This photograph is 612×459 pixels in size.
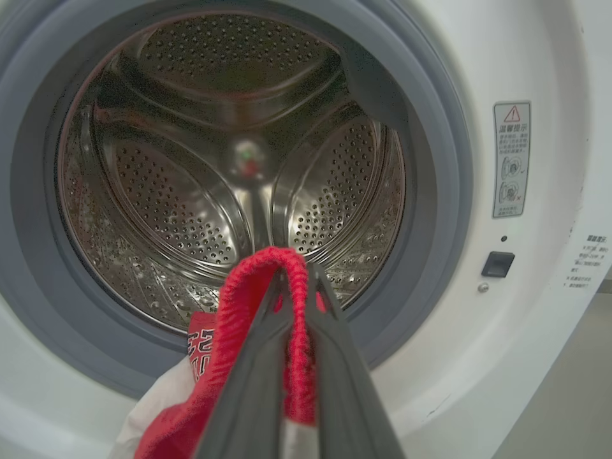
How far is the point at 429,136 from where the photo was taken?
0.698ft

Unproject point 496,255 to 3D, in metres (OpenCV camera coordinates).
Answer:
(0.159, 0.022, 0.257)

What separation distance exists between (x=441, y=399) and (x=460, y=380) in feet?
0.096

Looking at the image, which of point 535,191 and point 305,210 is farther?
point 305,210

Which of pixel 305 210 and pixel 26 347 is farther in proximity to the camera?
pixel 305 210

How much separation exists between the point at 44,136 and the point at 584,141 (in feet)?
1.175

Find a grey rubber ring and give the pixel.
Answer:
[433,191]

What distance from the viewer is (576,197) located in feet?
0.744

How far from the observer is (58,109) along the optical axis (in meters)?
0.185

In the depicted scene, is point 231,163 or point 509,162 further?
point 231,163

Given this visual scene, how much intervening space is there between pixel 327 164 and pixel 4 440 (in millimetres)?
528

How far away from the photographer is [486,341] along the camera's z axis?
11.20 inches

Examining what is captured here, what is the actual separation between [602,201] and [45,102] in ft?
1.239

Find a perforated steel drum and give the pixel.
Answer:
(178,191)

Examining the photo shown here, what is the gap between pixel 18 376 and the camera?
9.16 inches

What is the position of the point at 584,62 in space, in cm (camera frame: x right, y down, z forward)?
(17.2, -10.4, 18.9)

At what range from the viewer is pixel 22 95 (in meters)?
0.158

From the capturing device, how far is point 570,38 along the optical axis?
0.185m

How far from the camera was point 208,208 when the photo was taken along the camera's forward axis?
56.1 centimetres
